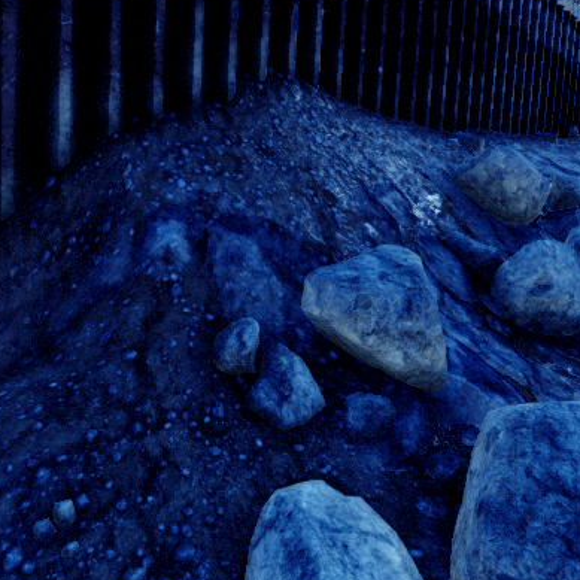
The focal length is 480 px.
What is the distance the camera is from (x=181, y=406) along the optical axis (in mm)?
3183

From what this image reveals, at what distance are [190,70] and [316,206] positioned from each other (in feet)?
7.40

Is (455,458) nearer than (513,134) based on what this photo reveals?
Yes

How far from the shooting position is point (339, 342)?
3717 millimetres

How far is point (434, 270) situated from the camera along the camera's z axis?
200 inches

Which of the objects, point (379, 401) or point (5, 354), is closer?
point (379, 401)

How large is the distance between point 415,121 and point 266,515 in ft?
26.7

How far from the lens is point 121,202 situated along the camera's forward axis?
448 centimetres

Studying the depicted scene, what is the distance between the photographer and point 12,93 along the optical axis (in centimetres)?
419

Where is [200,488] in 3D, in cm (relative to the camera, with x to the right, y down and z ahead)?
(-50, 109, 278)

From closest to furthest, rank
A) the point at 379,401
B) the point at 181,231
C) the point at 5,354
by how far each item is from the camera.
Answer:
1. the point at 379,401
2. the point at 5,354
3. the point at 181,231

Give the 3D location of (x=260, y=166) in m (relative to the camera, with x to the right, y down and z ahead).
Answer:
(-0.33, -1.40, 5.20)

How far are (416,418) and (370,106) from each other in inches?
231

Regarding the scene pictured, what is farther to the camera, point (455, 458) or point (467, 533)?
point (455, 458)

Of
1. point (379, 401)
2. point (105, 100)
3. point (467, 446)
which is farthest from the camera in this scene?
point (105, 100)

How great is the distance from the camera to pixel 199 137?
5182 mm

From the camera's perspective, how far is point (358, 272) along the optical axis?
136 inches

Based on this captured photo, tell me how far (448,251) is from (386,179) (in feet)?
3.90

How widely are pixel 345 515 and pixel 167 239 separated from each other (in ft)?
9.34

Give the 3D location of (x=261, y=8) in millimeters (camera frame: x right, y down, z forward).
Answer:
(-368, -3683, 5848)

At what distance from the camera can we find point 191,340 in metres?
3.59

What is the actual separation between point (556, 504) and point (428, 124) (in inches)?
319

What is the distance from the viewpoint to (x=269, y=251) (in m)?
4.44
